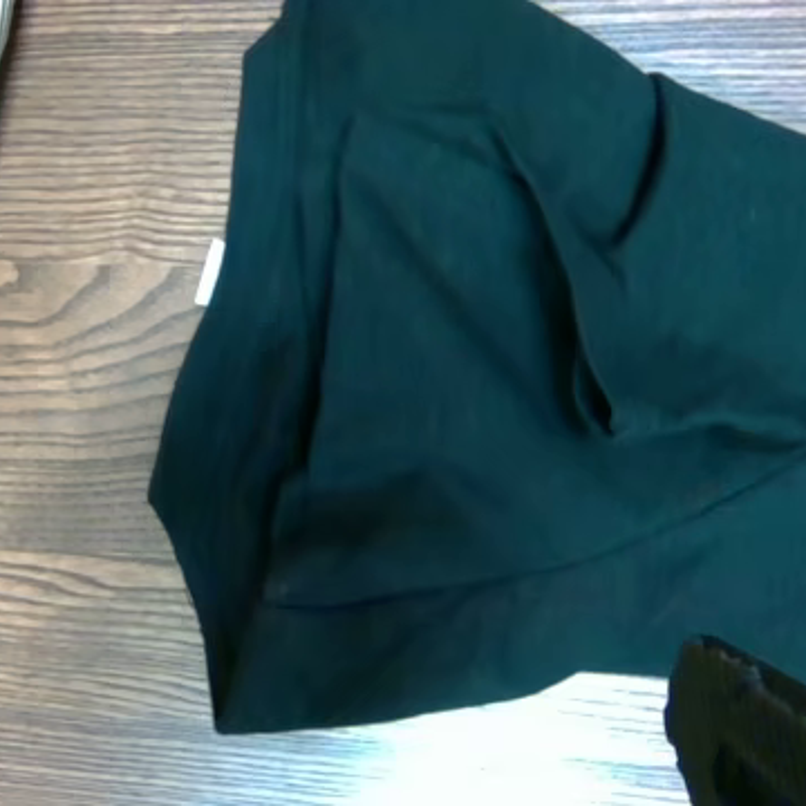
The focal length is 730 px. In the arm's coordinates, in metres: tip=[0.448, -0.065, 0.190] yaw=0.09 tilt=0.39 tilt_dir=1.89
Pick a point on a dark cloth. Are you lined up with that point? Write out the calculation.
Dark cloth: at (605, 406)
Spot straight below the gripper: (370, 456)
Offset right in the picture ≈ 0.088 m
Offset up in the picture ≈ 0.021 m
Picture right, in the arm's axes = (cos(yaw), sin(yaw)) = (cos(0.09), sin(0.09)) = (0.996, 0.090)
Picture up, in the arm's axes = (-sin(yaw), cos(yaw)) = (-0.090, 0.996)
Move = offset right · picture right + offset up · picture up = 0.088 · (0.996, 0.090) + 0.021 · (-0.090, 0.996) = (0.086, 0.029) m
Target = tip + move = (0.448, -0.065) + (0.086, 0.029) = (0.534, -0.036) m
Distance to move = √(0.086² + 0.029²) = 0.091 m
Lined up (within 0.02 m)? 0.091 ≥ 0.02, so no
